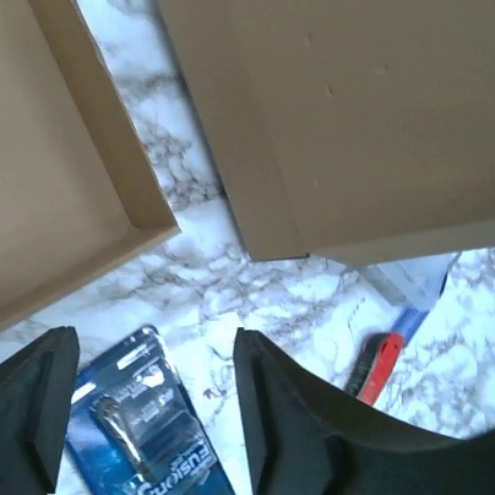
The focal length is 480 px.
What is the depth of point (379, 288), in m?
0.53
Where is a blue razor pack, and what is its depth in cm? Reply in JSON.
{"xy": [150, 457], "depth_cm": 35.6}
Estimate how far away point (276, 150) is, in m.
0.35
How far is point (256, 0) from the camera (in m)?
0.30
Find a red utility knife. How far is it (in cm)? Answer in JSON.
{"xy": [380, 365], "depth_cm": 49.8}
